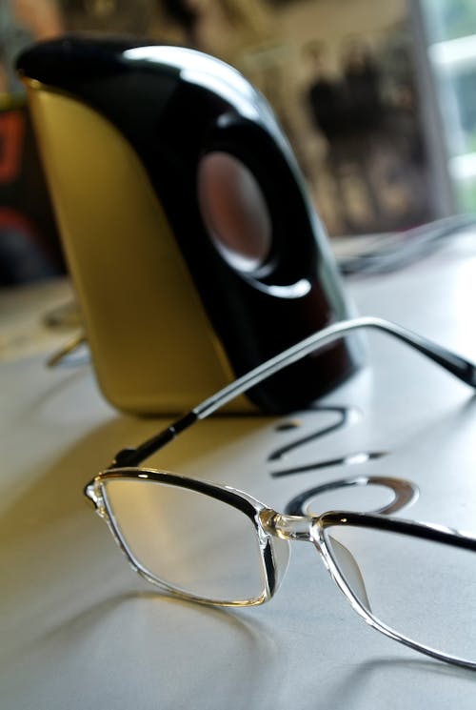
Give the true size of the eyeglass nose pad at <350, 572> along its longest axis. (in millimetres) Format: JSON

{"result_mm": 19}

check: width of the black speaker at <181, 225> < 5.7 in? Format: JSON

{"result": true}

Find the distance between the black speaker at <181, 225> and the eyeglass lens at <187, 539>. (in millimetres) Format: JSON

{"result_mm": 121}

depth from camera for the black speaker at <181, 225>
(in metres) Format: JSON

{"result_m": 0.466}

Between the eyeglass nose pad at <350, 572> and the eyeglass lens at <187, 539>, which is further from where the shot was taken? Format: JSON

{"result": "eyeglass lens"}

